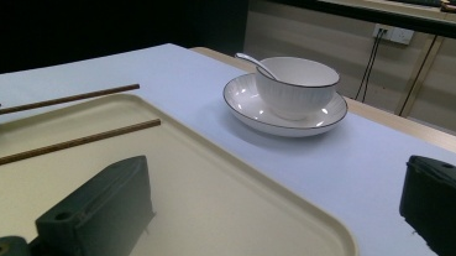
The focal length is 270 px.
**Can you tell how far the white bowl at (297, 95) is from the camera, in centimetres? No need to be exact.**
33

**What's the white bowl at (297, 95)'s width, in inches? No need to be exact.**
4

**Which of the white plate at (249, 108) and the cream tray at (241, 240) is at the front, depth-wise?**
cream tray

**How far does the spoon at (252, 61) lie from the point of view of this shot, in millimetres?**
368

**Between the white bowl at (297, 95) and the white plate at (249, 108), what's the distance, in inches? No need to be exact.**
4

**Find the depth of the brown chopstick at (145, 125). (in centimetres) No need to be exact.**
34

